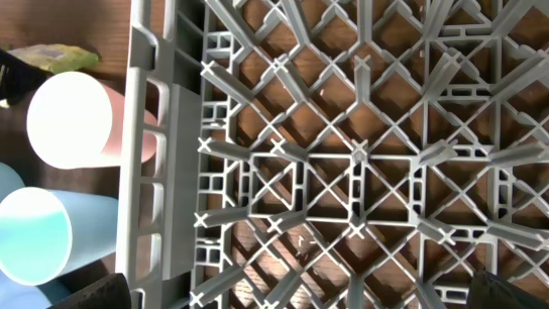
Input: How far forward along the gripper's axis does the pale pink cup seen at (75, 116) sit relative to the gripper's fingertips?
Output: 7.1 in along the approach axis.
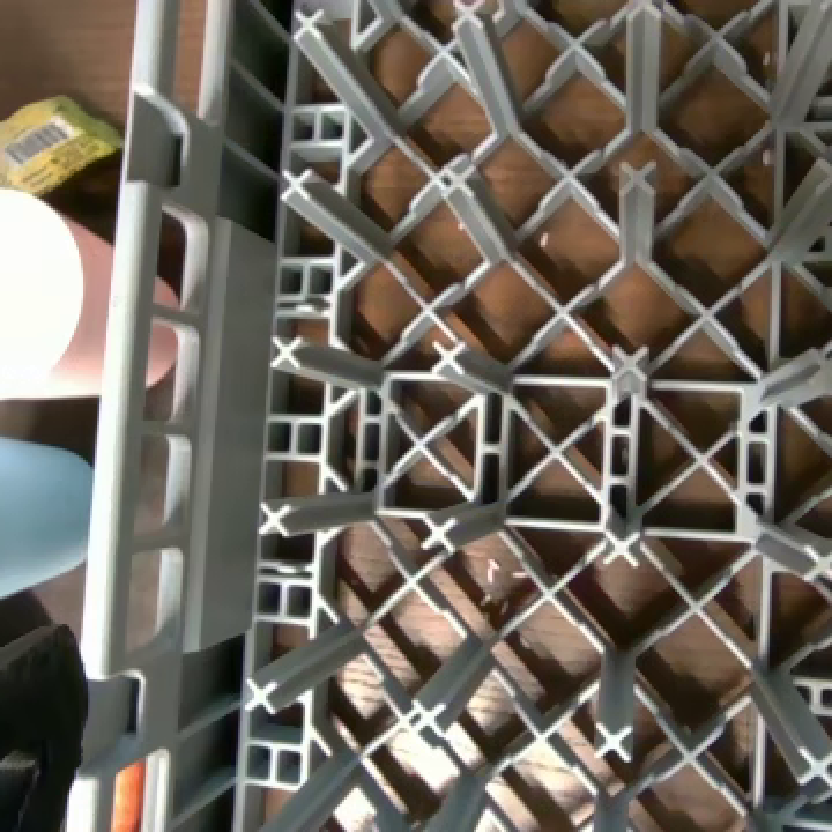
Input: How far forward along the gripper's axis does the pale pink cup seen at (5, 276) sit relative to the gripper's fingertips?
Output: 7.4 in along the approach axis.
